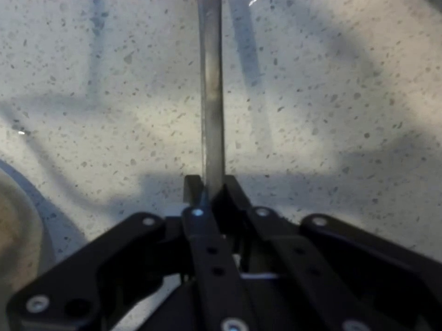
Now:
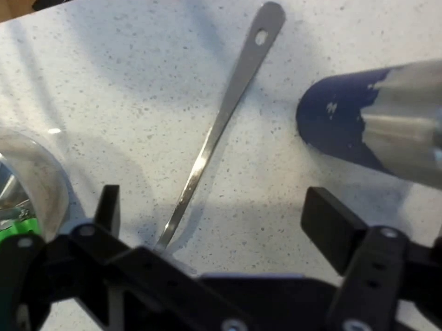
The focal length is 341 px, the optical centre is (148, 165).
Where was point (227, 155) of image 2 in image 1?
[264, 37]
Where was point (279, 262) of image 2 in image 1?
[410, 179]
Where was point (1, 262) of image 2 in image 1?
on the gripper
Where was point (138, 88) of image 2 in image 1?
out of view
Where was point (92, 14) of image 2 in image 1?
out of view
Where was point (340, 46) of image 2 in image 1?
out of view
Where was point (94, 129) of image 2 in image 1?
[34, 81]
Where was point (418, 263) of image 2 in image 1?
on the gripper
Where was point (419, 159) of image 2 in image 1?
out of view
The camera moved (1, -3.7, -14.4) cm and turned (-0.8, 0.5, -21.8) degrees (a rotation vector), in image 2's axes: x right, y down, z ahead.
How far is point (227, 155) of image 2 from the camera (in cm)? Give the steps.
Match in image 1: (264, 37)
Lens distortion: small
Corrected for the turn = (264, 37) rotated by (0.8, -0.5, 21.8) degrees = (301, 84)
Disparity in x = 301 - 227 = 74 px
Pixels from centre = 301 - 148 = 153 px
Depth = (focal length * move right - pixels from centre * move ahead) / disparity = (341 * 1 - 153 * (-14.4)) / 74 = (341 - (-2203.2)) / 74 = 2544.2 / 74 = 34.4 cm
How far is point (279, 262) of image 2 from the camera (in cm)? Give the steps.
Match in image 1: (410, 179)
Lens distortion: small
Corrected for the turn = (410, 179) rotated by (0.8, -0.5, 21.8) degrees = (382, 269)
Disparity in x = 382 - 279 = 103 px
Pixels from centre = 382 - 148 = 234 px
Depth = (focal length * move right - pixels from centre * move ahead) / disparity = (341 * 1 - 234 * (-14.4)) / 103 = (341 - (-3369.6)) / 103 = 3710.6 / 103 = 36.0 cm
